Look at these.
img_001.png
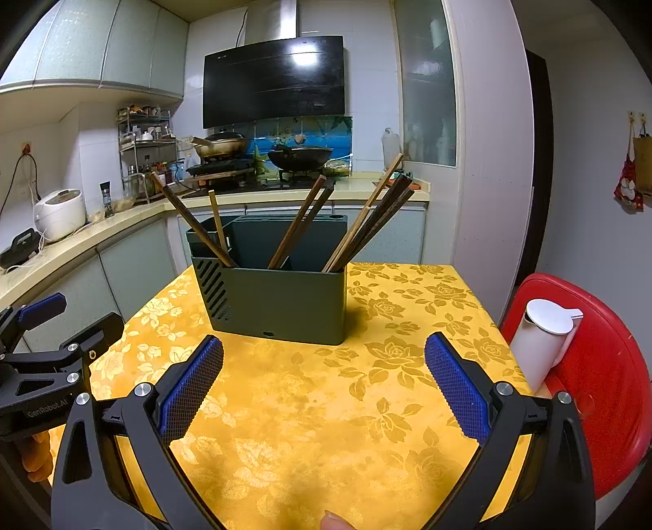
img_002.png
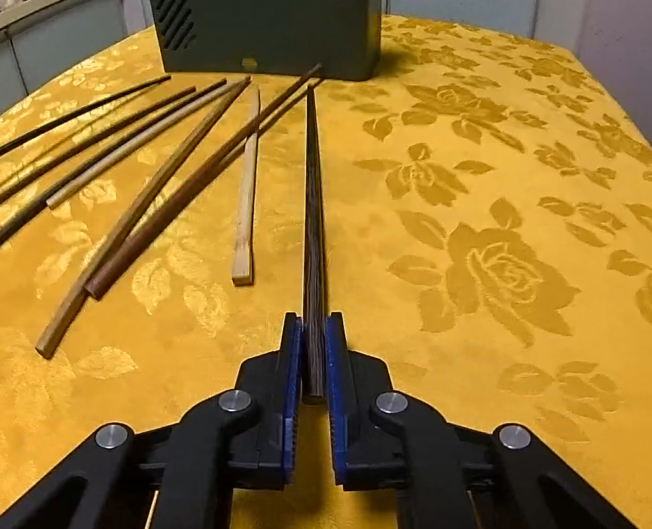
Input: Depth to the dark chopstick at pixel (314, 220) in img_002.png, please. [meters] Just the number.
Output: 0.175
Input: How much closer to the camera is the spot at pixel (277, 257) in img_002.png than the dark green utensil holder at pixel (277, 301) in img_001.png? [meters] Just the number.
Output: 0.151
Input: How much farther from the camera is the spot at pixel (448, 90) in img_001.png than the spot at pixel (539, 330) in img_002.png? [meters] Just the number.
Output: 0.466
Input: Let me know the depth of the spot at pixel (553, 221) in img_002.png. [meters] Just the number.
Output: 0.181
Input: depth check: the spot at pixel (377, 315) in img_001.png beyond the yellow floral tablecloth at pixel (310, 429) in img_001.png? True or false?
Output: true
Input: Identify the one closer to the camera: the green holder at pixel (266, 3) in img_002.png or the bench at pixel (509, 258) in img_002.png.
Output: bench
